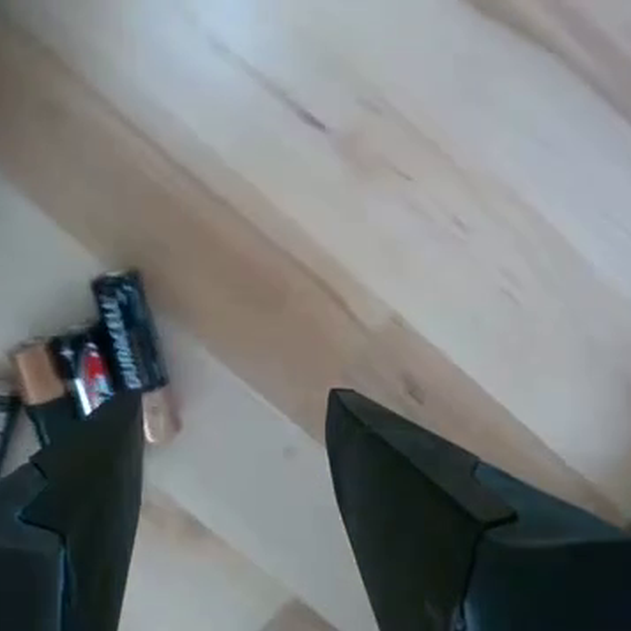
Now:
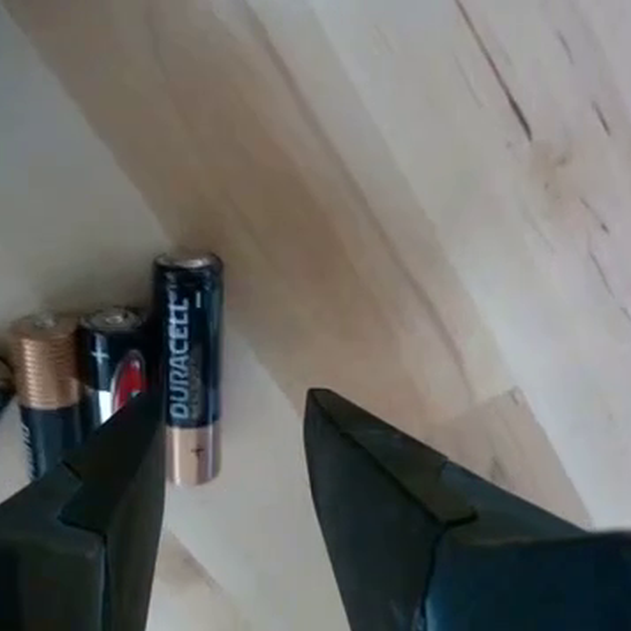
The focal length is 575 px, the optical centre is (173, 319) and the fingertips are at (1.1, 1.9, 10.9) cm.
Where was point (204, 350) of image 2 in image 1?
[137, 333]
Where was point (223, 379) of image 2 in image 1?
[162, 353]
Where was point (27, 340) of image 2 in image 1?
[18, 356]
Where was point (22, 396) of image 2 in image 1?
[24, 398]
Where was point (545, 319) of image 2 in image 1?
[394, 255]
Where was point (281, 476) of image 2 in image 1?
[234, 422]
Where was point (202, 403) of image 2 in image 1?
[149, 373]
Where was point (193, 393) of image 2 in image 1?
[139, 366]
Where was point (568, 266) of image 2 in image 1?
[395, 213]
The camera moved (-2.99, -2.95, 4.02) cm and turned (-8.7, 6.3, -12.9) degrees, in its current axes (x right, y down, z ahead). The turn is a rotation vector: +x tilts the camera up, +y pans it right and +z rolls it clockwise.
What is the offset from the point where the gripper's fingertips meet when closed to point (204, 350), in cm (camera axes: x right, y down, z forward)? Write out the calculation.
Match in image 1: (137, 333)
Lens distortion: small
With the camera's turn undone = (137, 333) rotated by (8.7, -6.3, 12.9) degrees = (80, 230)
Disparity in x = 80 − 204 = -124 px
Pixels from centre = 80 − 173 = -93 px
Depth = (focal length × move right − pixels from centre × move ahead) ÷ disparity = (575 × (-2.99) − (-93) × 4.02) ÷ (-124) = (-1719.25 − (-373.86)) ÷ (-124) = -1345.39 ÷ (-124) = 10.8 cm
Right of the camera = (x − centre x) × depth ÷ focal length = (204 − 173) × 10.8 ÷ 575 = 0.6 cm
Down from the camera = (y − centre y) × depth ÷ focal length = (350 − 319) × 10.8 ÷ 575 = 0.6 cm
Offset = (right, down, depth) − fingertips = (0.6, 0.6, 10.8) − (1.1, 1.9, 10.9) = (-0.5, -1.3, -0.1) cm
Between the fingers? maybe
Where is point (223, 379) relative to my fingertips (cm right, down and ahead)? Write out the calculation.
Match in image 1: (162, 353)
Lens distortion: small
With the camera's turn undone = (162, 353) rotated by (8.7, -6.3, 12.9) degrees = (101, 256)
Disparity in y = 256 − 379 = -123 px
Pixels from centre = 256 − 319 = -63 px
Depth = (focal length × move down − pixels from centre × move ahead) ÷ disparity = (575 × (-2.95) − (-63) × 4.02) ÷ (-123) = (-1696.25 − (-253.26)) ÷ (-123) = -1442.99 ÷ (-123) = 11.7 cm
Right of the camera = (x − centre x) × depth ÷ focal length = (223 − 173) × 11.7 ÷ 575 = 1.0 cm
Down from the camera = (y − centre y) × depth ÷ focal length = (379 − 319) × 11.7 ÷ 575 = 1.2 cm
Offset = (right, down, depth) − fingertips = (1.0, 1.2, 11.7) − (1.1, 1.9, 10.9) = (-0.1, -0.7, 0.8) cm
Between the fingers? maybe
